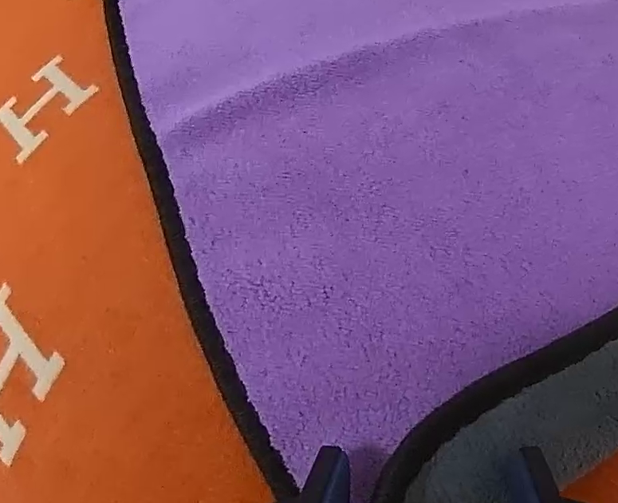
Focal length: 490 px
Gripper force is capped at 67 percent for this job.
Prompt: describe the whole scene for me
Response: A fuzzy cloth with a dark trim is spread over a patterned surface and fills most of the view. Its lower right part is folded over, showing the other side. The gripper is close to the fold at the bottom of the frame.

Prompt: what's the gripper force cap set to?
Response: The gripper force cap is 67 percent.

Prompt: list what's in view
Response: A purple cloth with black edging and a grey underside, an orange surface with cream H letters, and two dark gripper tips.

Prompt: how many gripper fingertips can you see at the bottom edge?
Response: Two

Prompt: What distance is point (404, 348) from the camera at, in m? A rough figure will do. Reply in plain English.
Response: That's 0.14 m.

